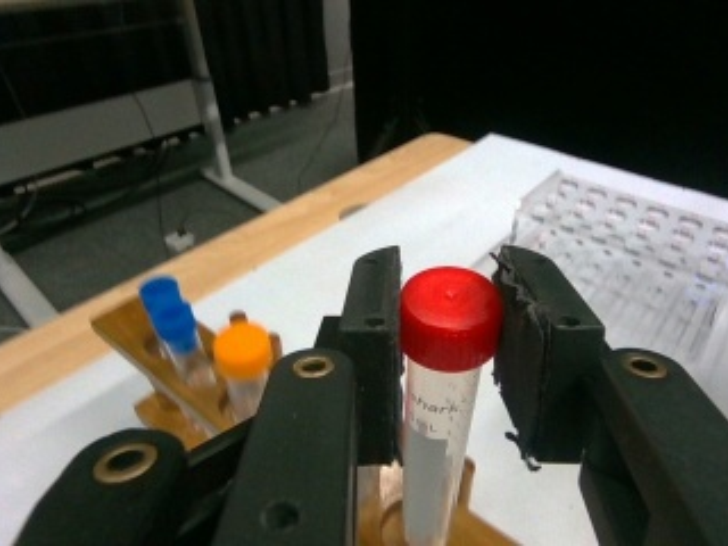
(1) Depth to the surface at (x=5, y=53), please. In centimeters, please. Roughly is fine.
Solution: Approximately 160 cm.
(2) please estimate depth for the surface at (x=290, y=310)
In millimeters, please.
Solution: Approximately 395 mm.
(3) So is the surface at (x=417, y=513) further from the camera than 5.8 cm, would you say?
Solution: Yes.
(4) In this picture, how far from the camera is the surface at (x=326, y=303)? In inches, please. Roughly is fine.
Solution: Approximately 16 in.
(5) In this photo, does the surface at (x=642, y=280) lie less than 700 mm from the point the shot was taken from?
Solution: Yes.
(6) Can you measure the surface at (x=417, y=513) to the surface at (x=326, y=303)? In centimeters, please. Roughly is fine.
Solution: Approximately 27 cm.
